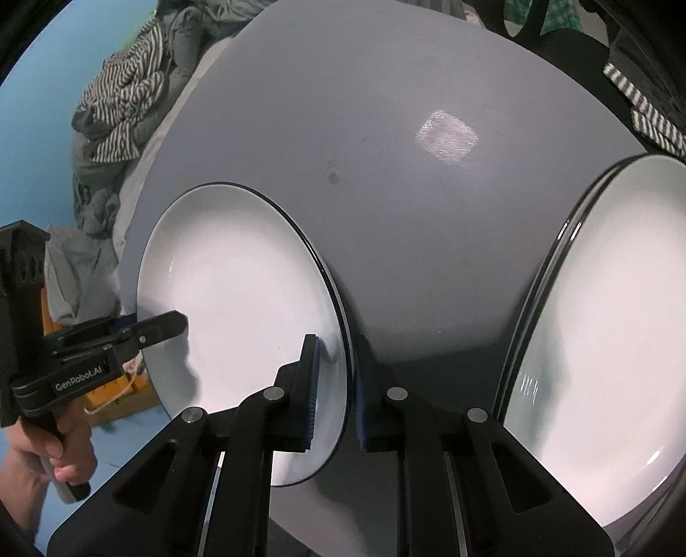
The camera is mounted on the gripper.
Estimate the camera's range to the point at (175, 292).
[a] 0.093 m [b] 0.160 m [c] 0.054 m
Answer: b
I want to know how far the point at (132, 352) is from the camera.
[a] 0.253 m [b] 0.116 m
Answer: b
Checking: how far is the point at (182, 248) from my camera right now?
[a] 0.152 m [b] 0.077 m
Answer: a
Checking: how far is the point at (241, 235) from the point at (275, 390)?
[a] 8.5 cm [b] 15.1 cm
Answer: a
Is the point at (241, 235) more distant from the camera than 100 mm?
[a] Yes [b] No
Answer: a
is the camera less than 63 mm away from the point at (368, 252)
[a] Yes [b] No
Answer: b
